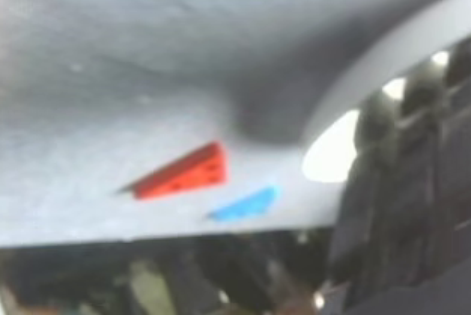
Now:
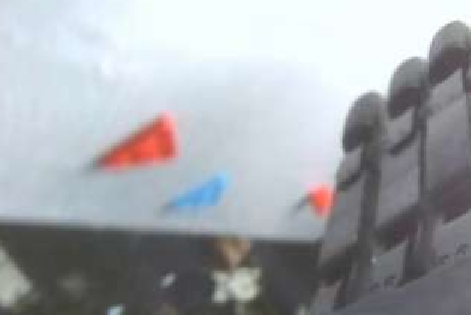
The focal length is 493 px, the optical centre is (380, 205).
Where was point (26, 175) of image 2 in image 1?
[38, 208]
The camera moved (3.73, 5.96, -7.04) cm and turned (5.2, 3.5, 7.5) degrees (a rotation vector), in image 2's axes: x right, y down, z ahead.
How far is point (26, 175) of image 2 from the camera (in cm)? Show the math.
Match in image 1: (38, 208)
Lens distortion: small
With the camera's turn undone = (38, 208) rotated by (-5.2, -3.5, -7.5) degrees = (-5, 303)
Shift in y = 303 − 175 = 128 px
Pixels from centre = 303 − 205 = 98 px
Depth = (focal length × move down − pixels from centre × move ahead) / shift = (493 × 5.96 − 98 × (-7.04)) / 128 = (2938.28 − (-689.92)) / 128 = 3628.2 / 128 = 28.3 cm
